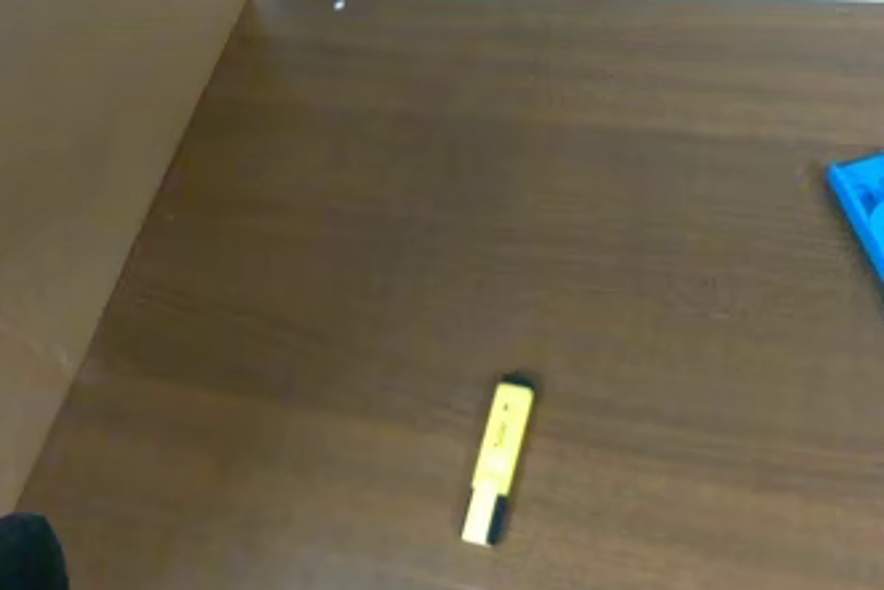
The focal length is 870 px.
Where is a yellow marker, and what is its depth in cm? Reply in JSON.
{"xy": [514, 393], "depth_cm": 61.1}
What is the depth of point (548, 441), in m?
0.602
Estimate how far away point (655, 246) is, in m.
0.659
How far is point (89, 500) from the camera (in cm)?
64.9
